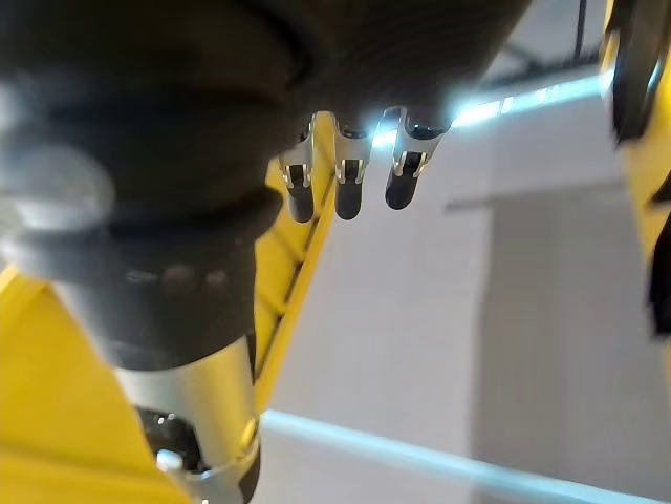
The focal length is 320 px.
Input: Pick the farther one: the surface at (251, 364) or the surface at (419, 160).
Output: The surface at (419, 160)
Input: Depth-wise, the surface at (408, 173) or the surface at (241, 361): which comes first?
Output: The surface at (241, 361)
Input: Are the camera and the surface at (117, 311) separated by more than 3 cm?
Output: Yes
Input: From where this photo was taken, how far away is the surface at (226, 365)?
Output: 6.3 cm
